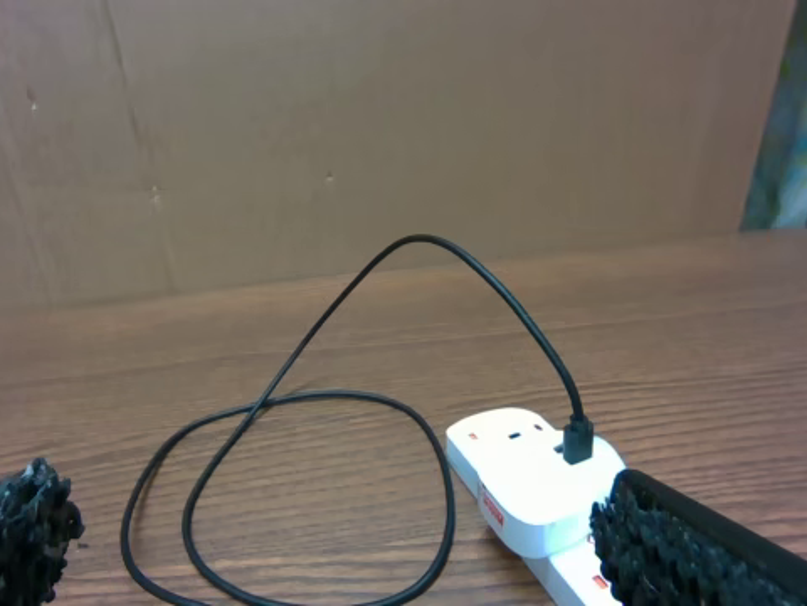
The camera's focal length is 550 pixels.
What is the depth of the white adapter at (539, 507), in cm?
28.1
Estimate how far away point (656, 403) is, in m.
0.403
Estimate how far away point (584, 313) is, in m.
0.529
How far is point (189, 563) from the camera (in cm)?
31.1
